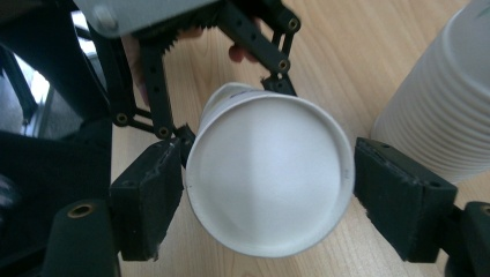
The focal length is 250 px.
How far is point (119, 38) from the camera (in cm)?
12.4
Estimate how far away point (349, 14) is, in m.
0.27
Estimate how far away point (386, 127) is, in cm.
17.6
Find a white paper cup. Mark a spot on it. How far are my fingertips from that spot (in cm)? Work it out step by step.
Where the fingertips would meet: pixel (264, 152), depth ~ 11.2 cm
White paper cup: pixel (269, 171), depth ~ 8.7 cm
Forward = object depth - fingertip depth = 8.7 - 11.2 = -2.5 cm
Right of the fingertips ~ 0.0 cm
Down from the fingertips ~ 0.5 cm
Distance = sqrt(forward**2 + right**2 + down**2) = sqrt((-2.5)**2 + 0.0**2 + 0.5**2) = 2.5 cm
